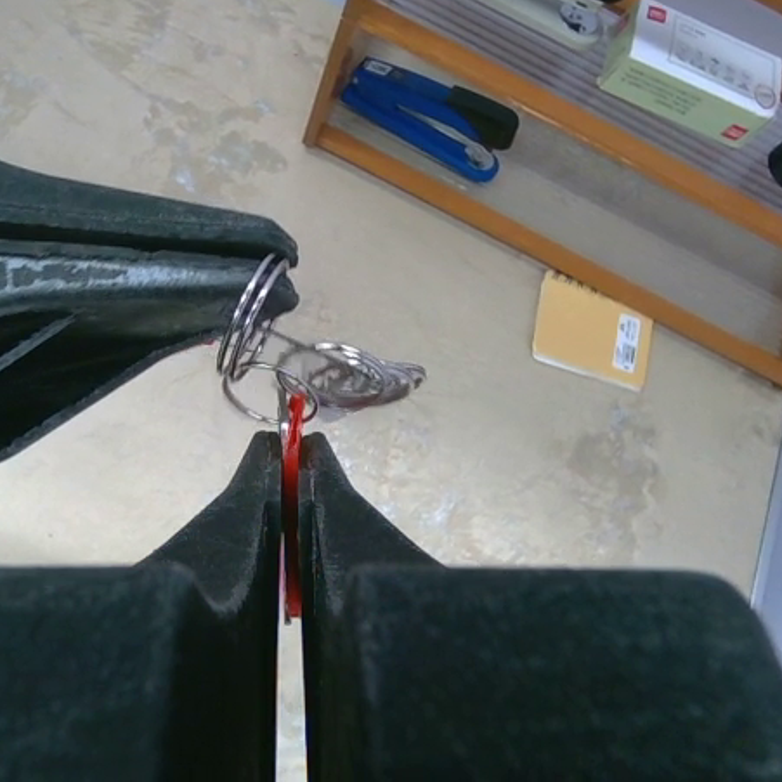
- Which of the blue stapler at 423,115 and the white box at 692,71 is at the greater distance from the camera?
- the blue stapler
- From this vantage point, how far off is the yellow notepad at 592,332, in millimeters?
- 586 mm
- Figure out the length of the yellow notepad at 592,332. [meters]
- 0.108 m
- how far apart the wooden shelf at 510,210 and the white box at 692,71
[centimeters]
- 18.9 cm
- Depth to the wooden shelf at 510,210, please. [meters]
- 0.613 m
